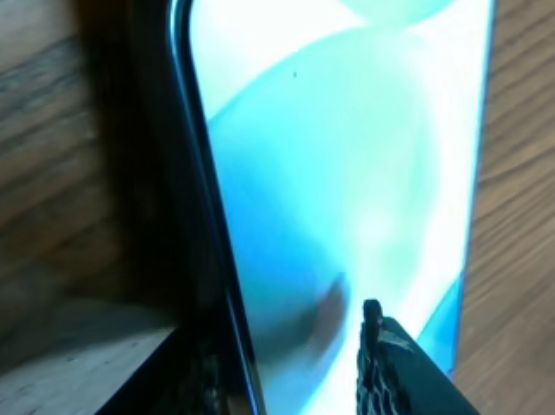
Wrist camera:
(1) Say how far the tool tip is from the phone. Reply in plain English.
Solution: 5.5cm away.
